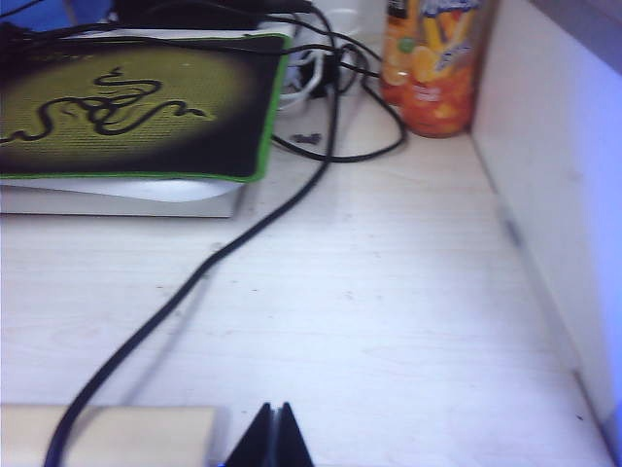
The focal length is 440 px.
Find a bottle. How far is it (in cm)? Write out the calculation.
Pixel: (437, 97)
Edges: (410, 62), (474, 70)
Apparent size = √((474 - 410)² + (70 - 62)²) = 64 px
Real size ≈ 5.5 cm
Depth = focal length × real size / apparent size = 440 × 5.5 / 64 = 37.8 cm
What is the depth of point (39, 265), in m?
0.29
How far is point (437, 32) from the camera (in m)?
0.36
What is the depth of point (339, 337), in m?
0.25
